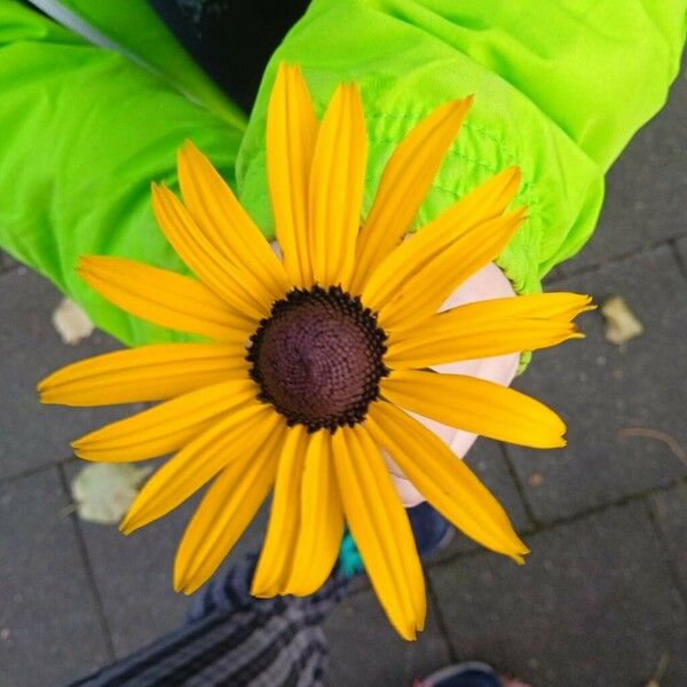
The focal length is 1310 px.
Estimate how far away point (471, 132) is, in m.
0.221
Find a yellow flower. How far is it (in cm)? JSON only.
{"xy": [318, 354], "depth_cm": 19.7}
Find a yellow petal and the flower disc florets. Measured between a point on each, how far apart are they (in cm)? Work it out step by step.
Yellow petal: pixel (290, 168), depth ≈ 19.7 cm
Flower disc florets: pixel (318, 357), depth ≈ 19.7 cm
Offset in the image plane ≈ 2.9 cm
Depth offset = 19.7 - 19.7 = 0.0 cm
Straight-line distance = √(offset in the image plane² + depth offset²) = √(2.9² + 0.0²) = 2.9 cm
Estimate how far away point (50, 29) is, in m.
0.280
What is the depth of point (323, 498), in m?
0.201
